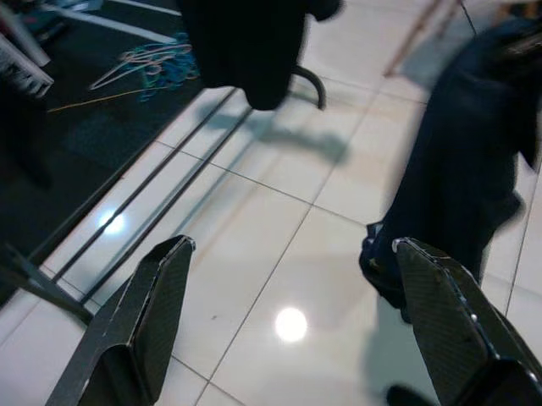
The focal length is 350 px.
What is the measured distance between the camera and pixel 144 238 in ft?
3.275

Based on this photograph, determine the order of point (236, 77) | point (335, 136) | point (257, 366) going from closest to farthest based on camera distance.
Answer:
point (257, 366) → point (236, 77) → point (335, 136)

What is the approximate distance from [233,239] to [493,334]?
3.016 feet

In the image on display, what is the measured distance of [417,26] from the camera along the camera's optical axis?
115.6 cm

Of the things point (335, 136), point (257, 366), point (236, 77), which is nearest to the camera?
point (257, 366)

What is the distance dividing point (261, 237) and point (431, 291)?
2.906 ft

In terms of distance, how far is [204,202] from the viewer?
1051 mm

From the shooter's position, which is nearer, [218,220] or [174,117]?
[218,220]

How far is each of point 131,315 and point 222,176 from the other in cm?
104.4

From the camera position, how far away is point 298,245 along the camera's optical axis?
941 millimetres

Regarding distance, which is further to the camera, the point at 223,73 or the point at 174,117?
the point at 174,117

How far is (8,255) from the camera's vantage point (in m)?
0.873

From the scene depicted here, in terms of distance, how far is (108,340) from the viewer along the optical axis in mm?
66

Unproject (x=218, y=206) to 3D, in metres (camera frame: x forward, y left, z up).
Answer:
(1.038, 0.169, -0.017)

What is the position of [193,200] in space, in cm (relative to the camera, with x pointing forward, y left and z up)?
(106.0, 24.8, 0.1)

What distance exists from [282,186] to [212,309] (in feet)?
1.347

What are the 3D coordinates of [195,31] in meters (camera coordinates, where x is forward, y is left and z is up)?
(0.814, 0.188, 0.403)

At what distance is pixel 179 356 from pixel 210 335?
85 mm

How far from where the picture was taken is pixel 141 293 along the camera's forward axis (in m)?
0.077

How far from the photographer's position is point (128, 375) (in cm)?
6.8

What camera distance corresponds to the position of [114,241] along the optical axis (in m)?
1.006
